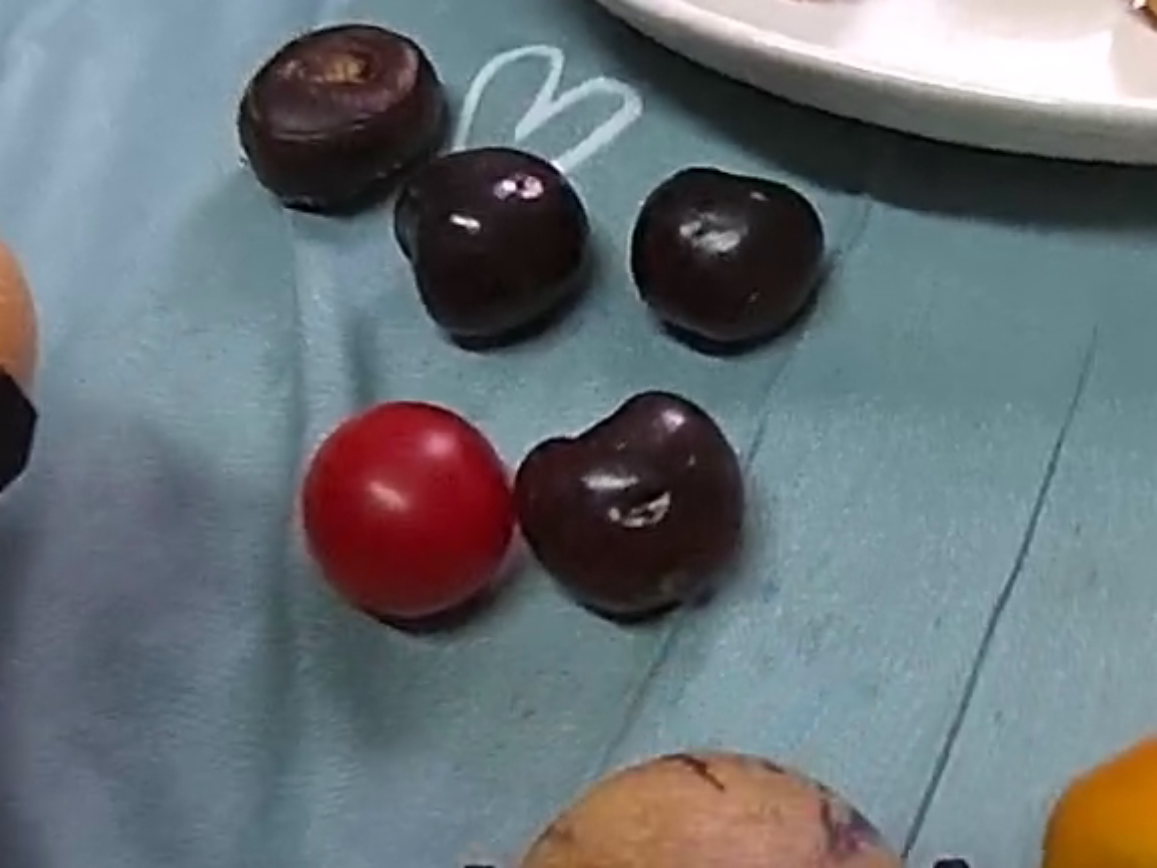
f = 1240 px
**The dark round fruit near (722,251) — how wide is it in reality? In centimetres, please.**
Somewhere near 3.2 centimetres.

**How wide is the red tomato near (412,514), so I know how far to open the claw? In centimetres, please.**
That'd be about 3.1 centimetres.

**how far away is the dark round fruit near (722,251) from the red tomato near (412,514)
In centimetres, please.**
Looks like 6.5 centimetres.

